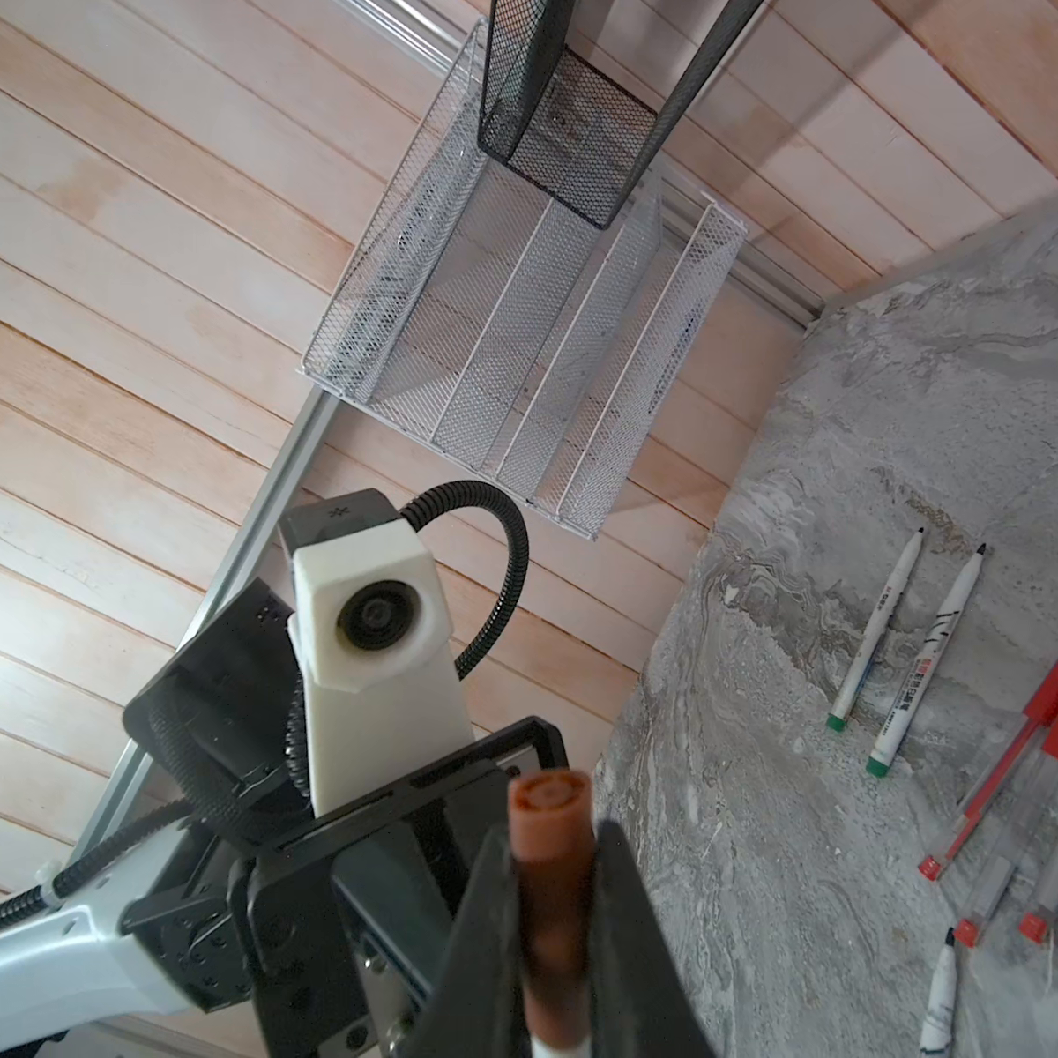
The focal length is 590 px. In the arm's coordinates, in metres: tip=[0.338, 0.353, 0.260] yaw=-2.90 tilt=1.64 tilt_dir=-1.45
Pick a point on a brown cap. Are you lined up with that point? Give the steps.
Brown cap: pixel (551, 897)
Going straight down, the gripper lands: right of the image
Error right in the image ~ 0.010 m (measured in the arm's xy plane; from this camera angle, the point appears left of the landing spot)
Error up in the image ~ -0.016 m
Image right, in the arm's axes = (cos(yaw), sin(yaw)) = (cos(-2.90), sin(-2.90)) = (-0.971, -0.239)
Image up, in the arm's axes = (-sin(yaw), cos(yaw)) = (0.239, -0.971)
Move = error right * image right + error up * image up = 0.010 * (-0.971, -0.239) + (-0.016) * (0.239, -0.971) = (-0.014, 0.013) m
New position = tip + move = (0.338, 0.353) + (-0.014, 0.013) = (0.324, 0.366) m
Length of the move = sqrt((-0.014)**2 + 0.013**2) = 0.019 m
Lined up (within 0.02 m)? 0.019 < 0.02, so yes
